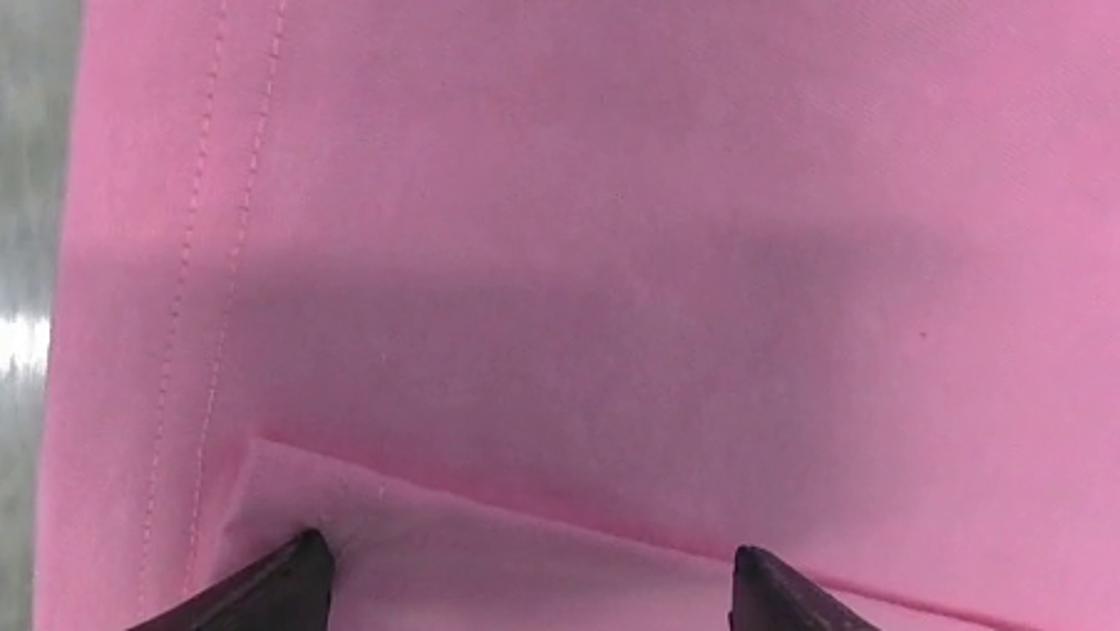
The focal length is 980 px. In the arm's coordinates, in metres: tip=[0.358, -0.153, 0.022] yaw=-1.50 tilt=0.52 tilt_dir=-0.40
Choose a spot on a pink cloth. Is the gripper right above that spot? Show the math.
Pink cloth: pixel (574, 219)
Where the gripper would land: (517, 549)
Error right in the image ≈ 0.009 m
Error up in the image ≈ 0.052 m
Image right, in the arm's axes = (cos(yaw), sin(yaw)) = (cos(-1.50), sin(-1.50)) = (0.071, -0.997)
Image up, in the arm's axes = (-sin(yaw), cos(yaw)) = (0.997, 0.071)
Move = error right * image right + error up * image up = 0.009 * (0.071, -0.997) + 0.052 * (0.997, 0.071) = (0.052, -0.005) m
Target = tip + move = (0.358, -0.153) + (0.052, -0.005) = (0.410, -0.158) m
Length of the move = sqrt(0.052^2 + (-0.005)^2) = 0.052 m
Lined up (within 0.02 m)? 0.052 >= 0.02, so no
